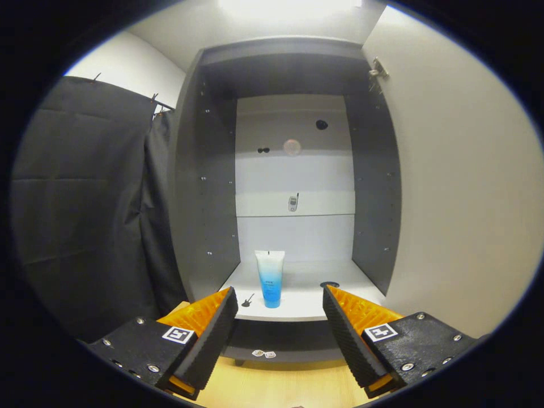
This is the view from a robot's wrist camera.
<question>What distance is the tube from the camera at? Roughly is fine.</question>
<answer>281 mm.</answer>
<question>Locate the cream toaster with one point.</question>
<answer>Not in the image.</answer>
